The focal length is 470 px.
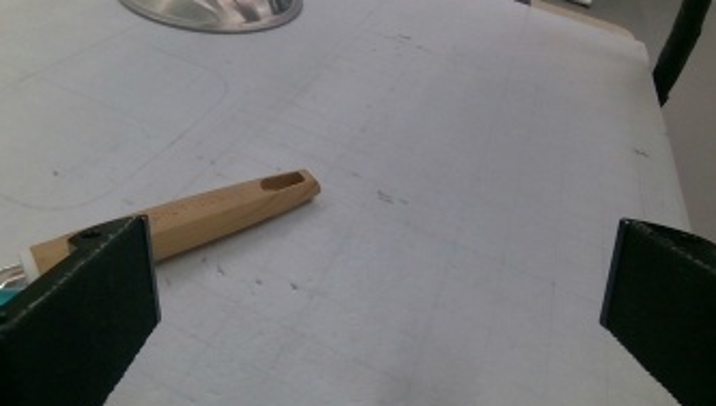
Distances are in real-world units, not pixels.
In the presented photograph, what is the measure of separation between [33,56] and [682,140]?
199.1cm

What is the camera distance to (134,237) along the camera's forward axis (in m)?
0.08

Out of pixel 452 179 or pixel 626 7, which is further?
pixel 626 7

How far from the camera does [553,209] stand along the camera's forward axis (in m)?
0.26

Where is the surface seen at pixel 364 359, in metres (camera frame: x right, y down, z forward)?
(0.002, 0.058, 0.173)

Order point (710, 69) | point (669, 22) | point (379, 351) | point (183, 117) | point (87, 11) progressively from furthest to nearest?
point (669, 22)
point (710, 69)
point (87, 11)
point (183, 117)
point (379, 351)

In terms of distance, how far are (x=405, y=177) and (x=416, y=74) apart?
0.12m

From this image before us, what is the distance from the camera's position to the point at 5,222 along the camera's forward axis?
0.18m

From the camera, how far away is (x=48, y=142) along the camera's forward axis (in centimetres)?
22.0

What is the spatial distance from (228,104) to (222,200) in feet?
0.33

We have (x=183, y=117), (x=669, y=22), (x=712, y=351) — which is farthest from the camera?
(x=669, y=22)

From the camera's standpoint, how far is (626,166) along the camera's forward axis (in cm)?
31.3

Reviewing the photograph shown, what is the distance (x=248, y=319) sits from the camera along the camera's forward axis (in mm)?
175

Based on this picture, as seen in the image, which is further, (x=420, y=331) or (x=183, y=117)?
(x=183, y=117)

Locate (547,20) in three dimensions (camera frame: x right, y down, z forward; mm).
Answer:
(197, -190, 498)

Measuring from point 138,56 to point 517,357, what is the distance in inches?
10.89

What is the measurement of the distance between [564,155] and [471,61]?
0.399ft

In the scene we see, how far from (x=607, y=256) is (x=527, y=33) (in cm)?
29.0

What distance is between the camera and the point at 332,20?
389 millimetres

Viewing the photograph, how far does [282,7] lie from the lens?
14.93 inches

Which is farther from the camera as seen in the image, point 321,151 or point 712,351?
point 321,151

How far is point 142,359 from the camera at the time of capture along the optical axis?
0.508 feet

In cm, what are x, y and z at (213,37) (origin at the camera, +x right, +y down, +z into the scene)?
(-10.3, -11.8, 33.0)
